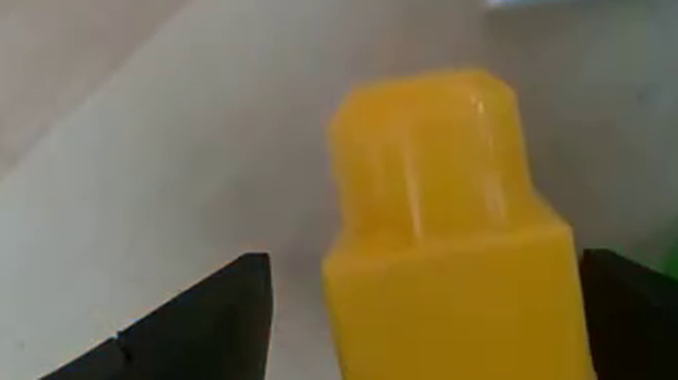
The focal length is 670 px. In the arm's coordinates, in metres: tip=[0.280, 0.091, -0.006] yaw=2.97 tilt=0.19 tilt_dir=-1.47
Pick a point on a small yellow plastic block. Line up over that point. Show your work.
Small yellow plastic block: pixel (450, 263)
Where the gripper would land: (420, 272)
Gap right in the image ≈ 0.002 m
Gap up in the image ≈ 0.012 m
Image right, in the arm's axes = (cos(yaw), sin(yaw)) = (cos(2.97), sin(2.97)) = (-0.985, 0.171)
Image up, in the arm's axes = (-sin(yaw), cos(yaw)) = (-0.171, -0.985)
Move = gap right × image right + gap up × image up = 0.002 × (-0.985, 0.171) + 0.012 × (-0.171, -0.985) = (-0.004, -0.011) m
New position = tip + move = (0.280, 0.091) + (-0.004, -0.011) = (0.276, 0.080) m
Distance to move = √((-0.004)² + (-0.011)²) = 0.012 m
Lined up before moving (within 0.02 m)? 0.012 < 0.02, so yes
